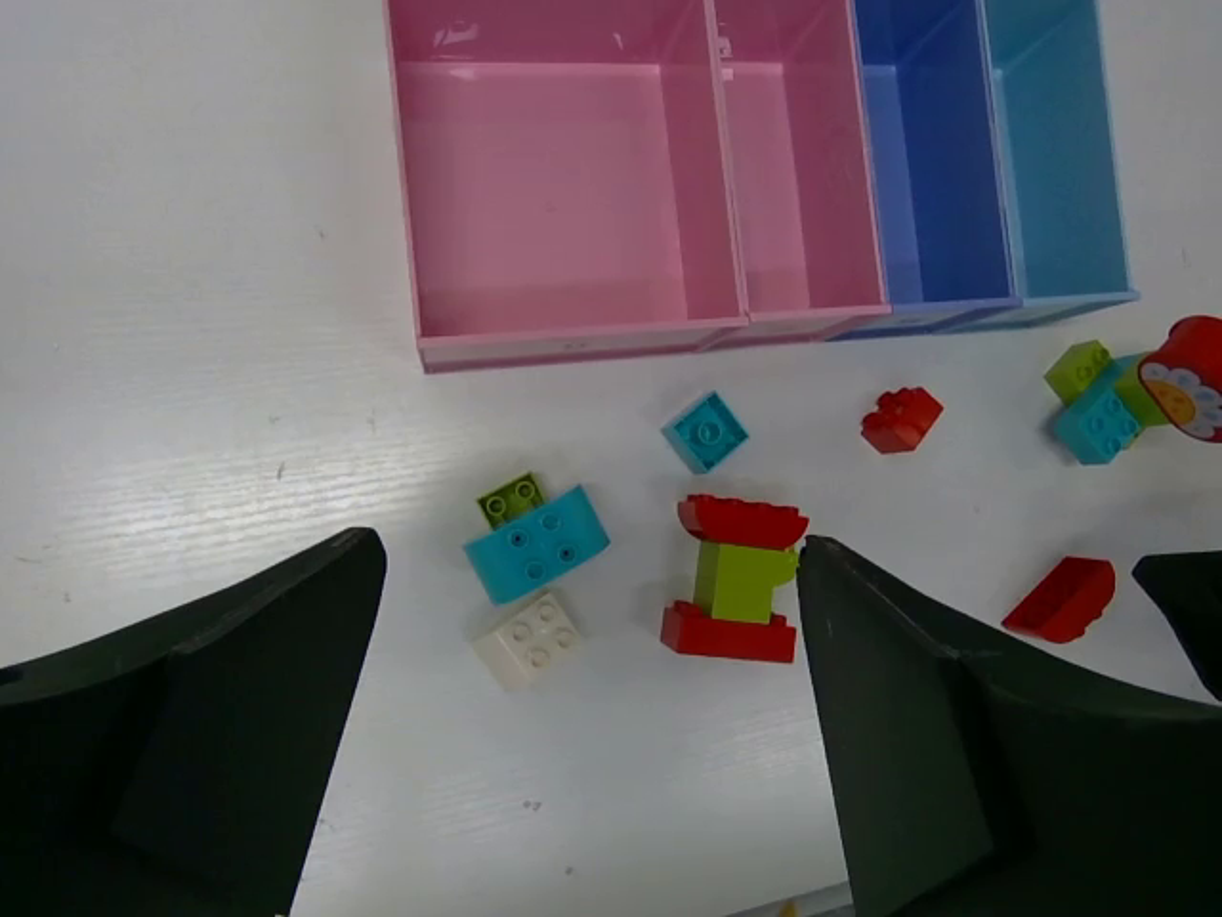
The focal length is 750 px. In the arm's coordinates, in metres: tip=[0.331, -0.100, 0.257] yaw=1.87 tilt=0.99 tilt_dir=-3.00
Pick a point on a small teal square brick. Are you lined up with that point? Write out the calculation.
Small teal square brick: at (707, 430)
Spot straight below the gripper: (502, 540)
Offset right in the image ≈ 0.112 m
Offset up in the image ≈ 0.059 m
Image right, in the arm's axes = (cos(yaw), sin(yaw)) = (cos(1.87), sin(1.87)) = (-0.295, 0.956)
Image up, in the arm's axes = (-sin(yaw), cos(yaw)) = (-0.956, -0.295)
Move = offset right × image right + offset up × image up = 0.112 × (-0.295, 0.956) + 0.059 × (-0.956, -0.295) = (-0.089, 0.090) m
Goal = tip + move = (0.331, -0.100) + (-0.089, 0.090) = (0.242, -0.010) m
Length of the move = √((-0.089)² + 0.090²) = 0.127 m
Lined up (within 0.02 m)? 0.127 ≥ 0.02, so no
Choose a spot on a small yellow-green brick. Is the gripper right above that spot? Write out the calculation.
Small yellow-green brick: at (1083, 362)
Spot straight below the gripper: (502, 540)
Offset right in the image ≈ 0.349 m
Offset up in the image ≈ 0.107 m
Image right, in the arm's axes = (cos(yaw), sin(yaw)) = (cos(1.87), sin(1.87)) = (-0.295, 0.956)
Image up, in the arm's axes = (-sin(yaw), cos(yaw)) = (-0.956, -0.295)
Move = offset right × image right + offset up × image up = 0.349 × (-0.295, 0.956) + 0.107 × (-0.956, -0.295) = (-0.205, 0.302) m
Goal = tip + move = (0.331, -0.100) + (-0.205, 0.302) = (0.126, 0.202) m
Length of the move = √((-0.205)² + 0.302²) = 0.365 m
Lined up (within 0.02 m)? 0.365 ≥ 0.02, so no
